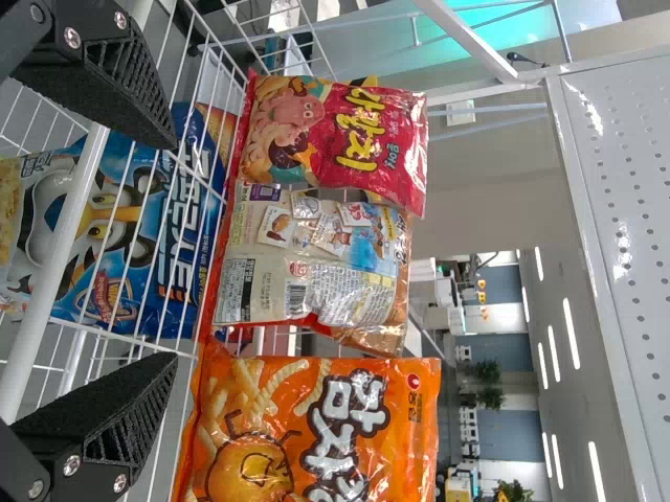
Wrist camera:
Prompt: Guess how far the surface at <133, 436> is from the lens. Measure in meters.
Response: The depth is 0.122 m.

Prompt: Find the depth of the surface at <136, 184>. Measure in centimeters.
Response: Around 44.4 cm.

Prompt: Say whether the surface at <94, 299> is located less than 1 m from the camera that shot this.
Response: Yes

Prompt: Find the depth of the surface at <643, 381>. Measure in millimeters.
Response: I'd estimate 327 mm.

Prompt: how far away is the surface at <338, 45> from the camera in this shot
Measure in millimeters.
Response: The depth is 2095 mm.

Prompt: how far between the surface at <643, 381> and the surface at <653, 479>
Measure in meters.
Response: Roughly 0.070 m in a straight line.

